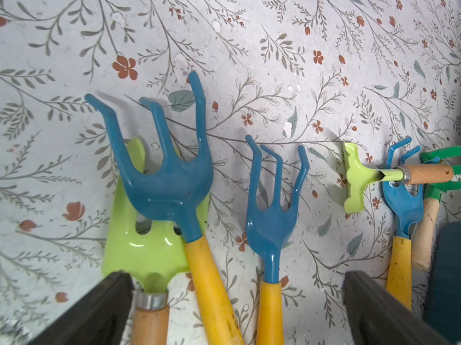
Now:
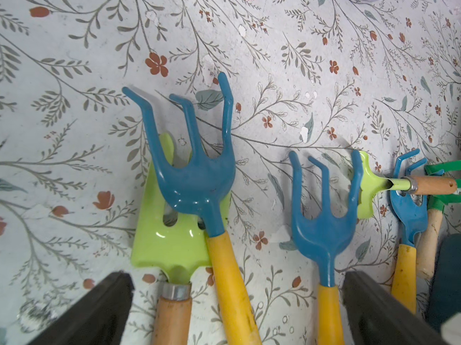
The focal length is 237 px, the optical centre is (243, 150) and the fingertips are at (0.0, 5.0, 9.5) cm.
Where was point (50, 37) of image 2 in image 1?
[8, 47]
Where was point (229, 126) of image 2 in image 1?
[204, 126]
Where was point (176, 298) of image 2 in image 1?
[151, 307]
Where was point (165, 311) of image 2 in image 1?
[140, 322]
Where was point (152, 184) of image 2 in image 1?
[120, 192]
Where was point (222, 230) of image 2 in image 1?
[199, 234]
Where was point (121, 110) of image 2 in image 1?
[88, 117]
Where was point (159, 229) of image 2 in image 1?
[131, 238]
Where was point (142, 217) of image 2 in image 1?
[112, 227]
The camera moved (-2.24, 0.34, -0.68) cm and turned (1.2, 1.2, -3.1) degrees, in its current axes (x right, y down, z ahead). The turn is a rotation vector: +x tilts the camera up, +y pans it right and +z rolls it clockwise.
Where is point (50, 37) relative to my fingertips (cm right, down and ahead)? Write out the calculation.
In image 1: (8, 47)
Lens distortion: small
Corrected for the turn = (8, 47) rotated by (-1.2, -1.2, 3.1) degrees = (6, 38)
Parallax in x = 6 − 50 = -44 px
Pixels from centre = 6 − 243 = -237 px
Depth = (focal length × move right − pixels from centre × move ahead) ÷ parallax = (237 × (-2.24) − (-237) × (-0.68)) ÷ (-44) = (-530.88 − 161.16) ÷ (-44) = -692.04 ÷ (-44) = 15.7 cm
Right of the camera ≈ -12.8 cm
Down from the camera ≈ -7.1 cm
From the fingertips = (right, down, depth) − fingertips = (-12.8, -7.1, 15.7) − (0.0, 5.0, 9.5) = (-12.8, -12.1, 6.2) cm
Between the fingers? no
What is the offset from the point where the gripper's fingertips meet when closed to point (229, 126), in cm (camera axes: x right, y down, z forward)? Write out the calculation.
In image 1: (204, 126)
Lens distortion: small
Corrected for the turn = (204, 126) rotated by (-1.2, -1.2, 3.1) degrees = (200, 129)
Parallax in x = 200 − 229 = -29 px
Pixels from centre = 200 − 243 = -43 px
Depth = (focal length × move right − pixels from centre × move ahead) ÷ parallax = (237 × (-2.24) − (-43) × (-0.68)) ÷ (-29) = (-530.88 − 29.24) ÷ (-29) = -560.12 ÷ (-29) = 19.3 cm
Right of the camera = (x − centre x) × depth ÷ focal length = (229 − 243) × 19.3 ÷ 237 = -1.1 cm
Down from the camera = (y − centre y) × depth ÷ focal length = (126 − 150) × 19.3 ÷ 237 = -2.0 cm
From the fingertips = (right, down, depth) − fingertips = (-1.1, -2.0, 19.3) − (0.0, 5.0, 9.5) = (-1.1, -7.0, 9.8) cm
Between the fingers? no
